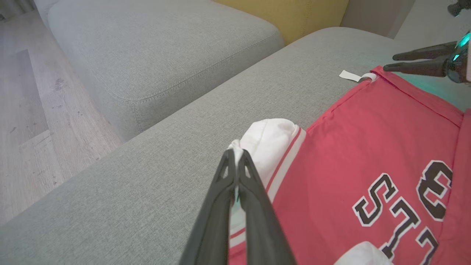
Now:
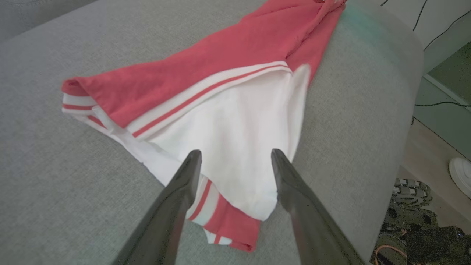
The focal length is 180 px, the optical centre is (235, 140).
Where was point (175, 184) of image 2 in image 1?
on the gripper
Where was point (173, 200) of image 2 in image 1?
on the gripper
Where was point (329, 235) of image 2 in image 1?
on the gripper
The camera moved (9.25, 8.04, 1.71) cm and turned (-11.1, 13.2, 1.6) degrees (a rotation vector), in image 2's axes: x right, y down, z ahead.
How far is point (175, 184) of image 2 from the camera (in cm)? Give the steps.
Same point in image 1: it moves with the camera, so can't triangulate
Depth ~ 7.8 cm
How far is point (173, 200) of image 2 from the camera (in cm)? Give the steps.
Same point in image 1: it moves with the camera, so can't triangulate
Depth ~ 7.2 cm
